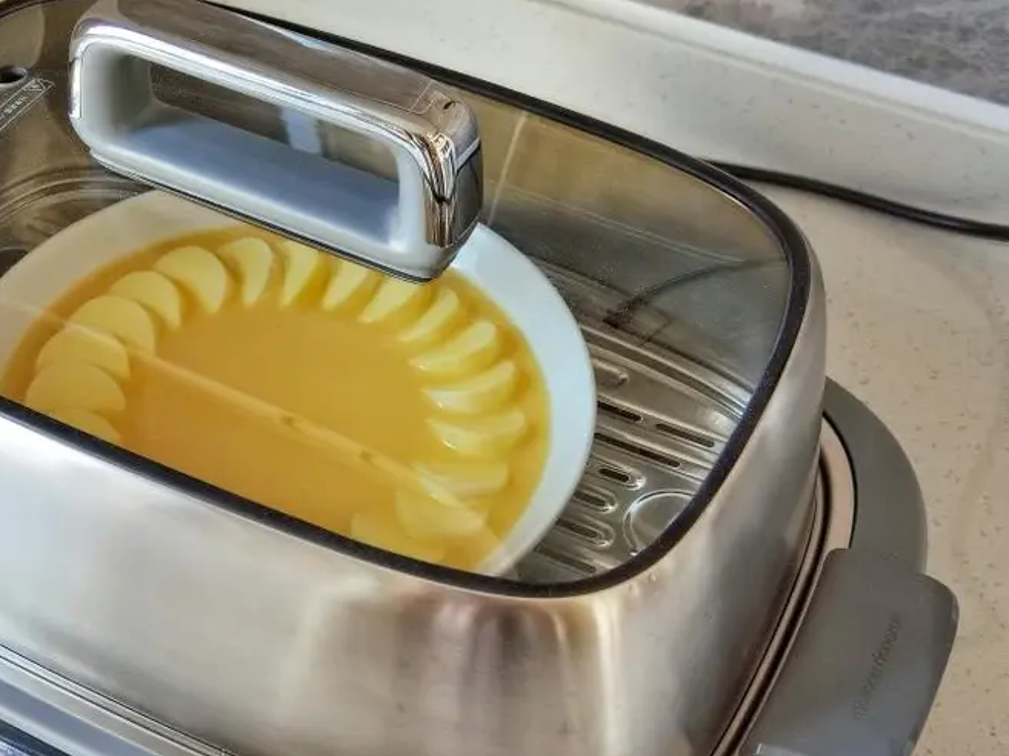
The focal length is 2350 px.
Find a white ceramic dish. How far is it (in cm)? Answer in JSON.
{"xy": [469, 261], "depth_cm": 78.3}
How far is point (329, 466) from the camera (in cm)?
71.6
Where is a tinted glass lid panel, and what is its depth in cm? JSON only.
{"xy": [308, 326], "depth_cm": 75.8}
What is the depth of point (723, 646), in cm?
72.3
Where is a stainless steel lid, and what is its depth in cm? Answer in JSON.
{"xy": [260, 580], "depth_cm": 68.7}
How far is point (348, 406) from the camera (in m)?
0.735
